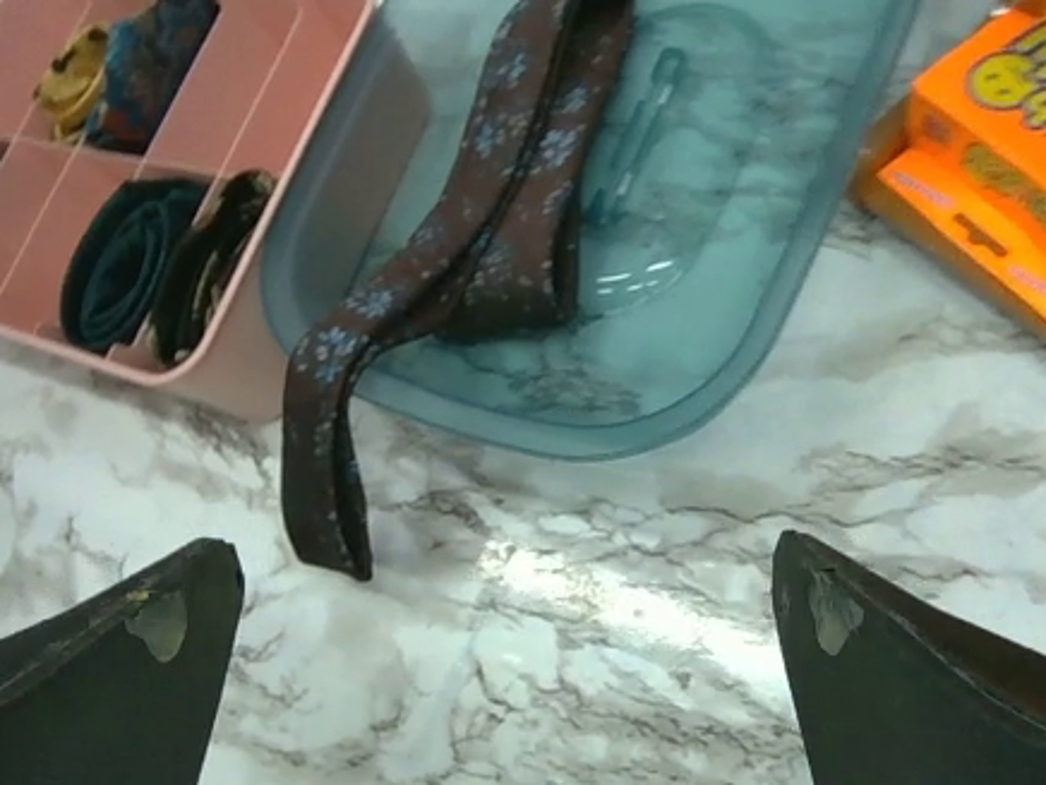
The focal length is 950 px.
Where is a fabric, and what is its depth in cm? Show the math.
Position in the image: (488, 270)
Edges: (419, 229), (565, 322)
Size in pixels = √((565 - 419)² + (322 - 229)²) = 173 px
Physical size ≈ 8.5 cm
Distance = focal length × physical size / size in pixels = 950 × 8.5 / 173 = 46.7 cm
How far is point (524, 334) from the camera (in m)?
0.465
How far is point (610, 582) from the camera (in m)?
0.408
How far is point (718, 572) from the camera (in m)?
0.392
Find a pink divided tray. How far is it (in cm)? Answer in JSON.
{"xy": [289, 25], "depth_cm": 51.2}
